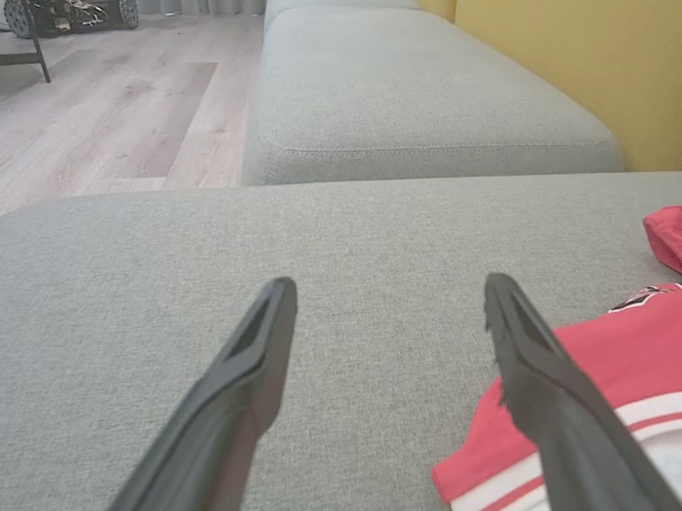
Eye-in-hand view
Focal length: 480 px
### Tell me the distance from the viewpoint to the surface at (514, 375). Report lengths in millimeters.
~82 mm

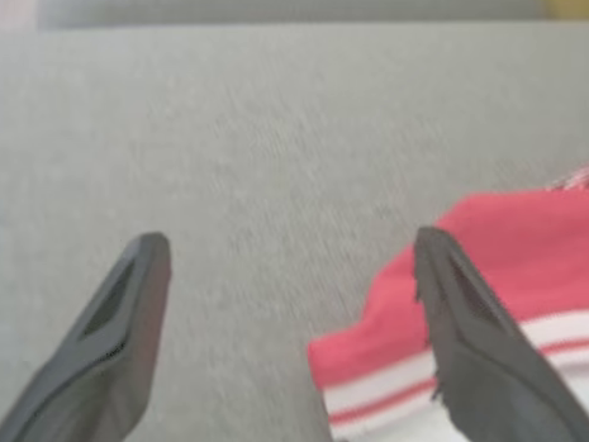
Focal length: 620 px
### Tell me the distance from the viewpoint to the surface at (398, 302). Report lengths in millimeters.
~209 mm

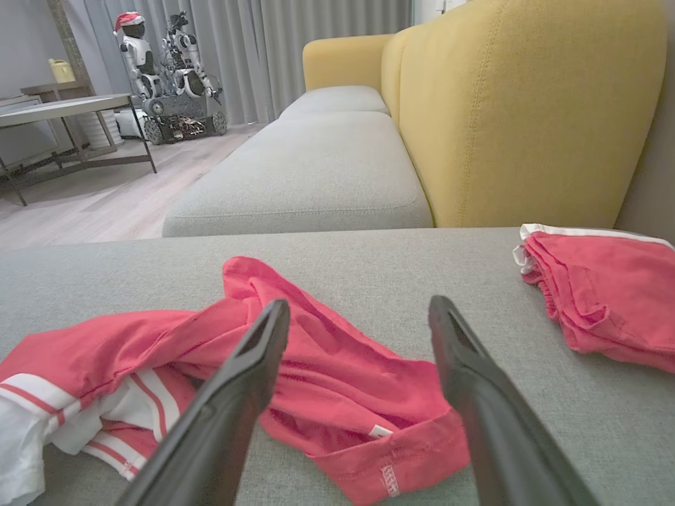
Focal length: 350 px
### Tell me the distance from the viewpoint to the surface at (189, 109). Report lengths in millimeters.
~3286 mm

